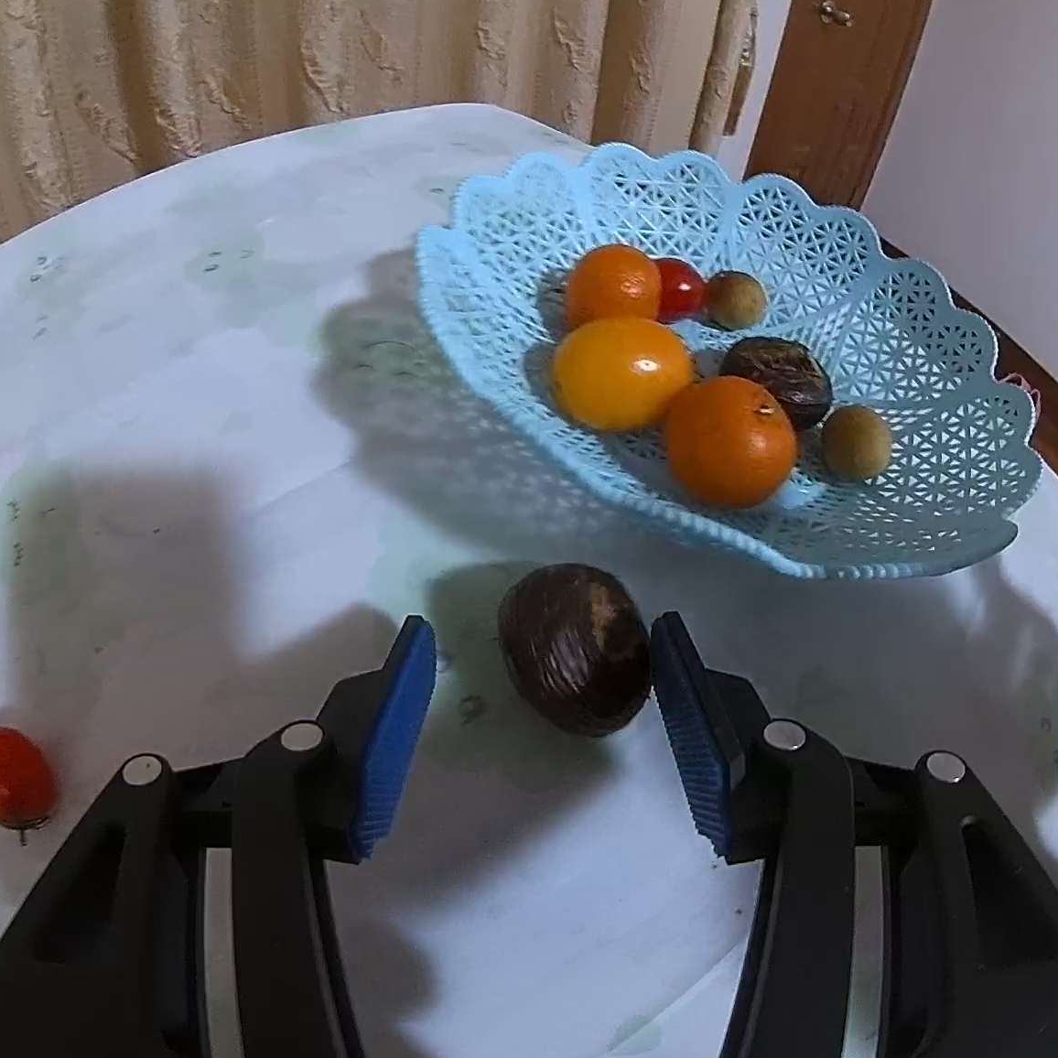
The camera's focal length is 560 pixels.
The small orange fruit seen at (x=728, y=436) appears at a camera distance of 14.8 cm.
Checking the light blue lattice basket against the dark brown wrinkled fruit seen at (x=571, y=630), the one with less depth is the dark brown wrinkled fruit.
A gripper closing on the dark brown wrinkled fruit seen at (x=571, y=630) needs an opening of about 3.1 cm.
